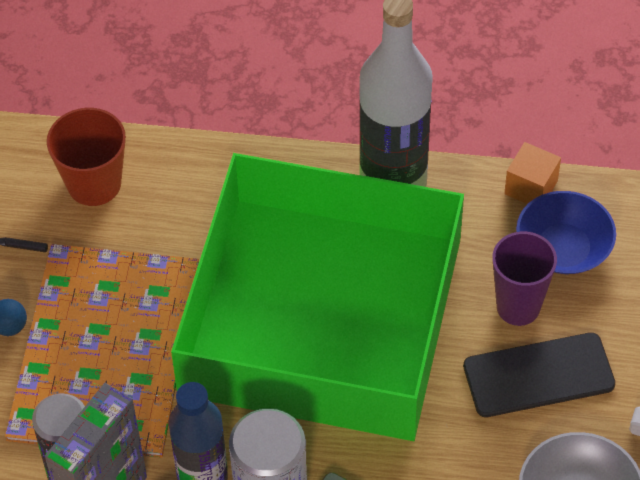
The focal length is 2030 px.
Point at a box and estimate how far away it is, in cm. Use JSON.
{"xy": [100, 442], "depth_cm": 191.0}
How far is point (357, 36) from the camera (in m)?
3.521
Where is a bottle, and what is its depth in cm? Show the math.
Location: (197, 436)
Edges: (170, 435), (222, 429)
Size in pixels = √((222 − 170)² + (435 − 429)²) = 52 px
Actual size ≈ 5.1 cm
Depth = focal length × actual size / size in pixels = 2030 × 5.1 / 52 = 199.1 cm
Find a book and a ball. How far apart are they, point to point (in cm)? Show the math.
Book: at (105, 335), depth ≈ 214.8 cm
Ball: at (11, 317), depth ≈ 213.2 cm
Gap in the image plane ≈ 9.9 cm
Depth gap = 214.8 − 213.2 = 1.6 cm
Total distance = √(gap in the image plane² + depth gap²) = √(9.9² + 1.6²) = 10.0 cm
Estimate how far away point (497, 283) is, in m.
2.107
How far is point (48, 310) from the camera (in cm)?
216.7
